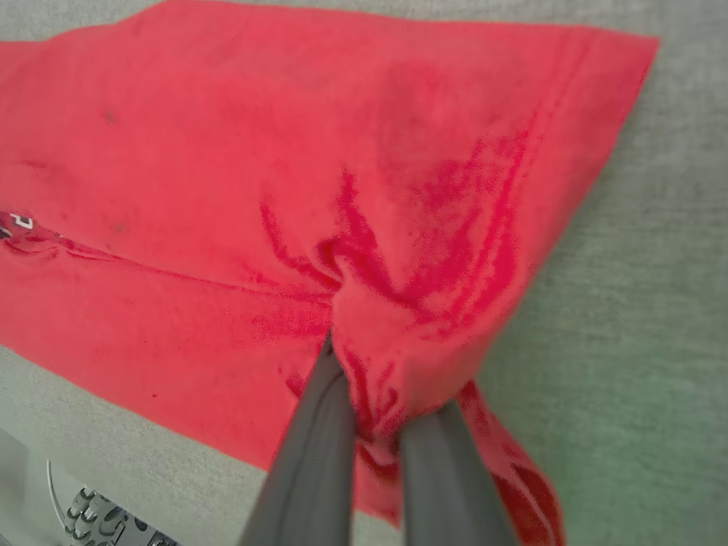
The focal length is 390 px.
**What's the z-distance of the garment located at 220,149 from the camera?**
About 12.3 centimeters

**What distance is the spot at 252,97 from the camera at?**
About 11.3 centimeters

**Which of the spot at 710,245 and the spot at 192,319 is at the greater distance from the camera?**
The spot at 192,319

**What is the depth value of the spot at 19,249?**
About 18.6 centimeters

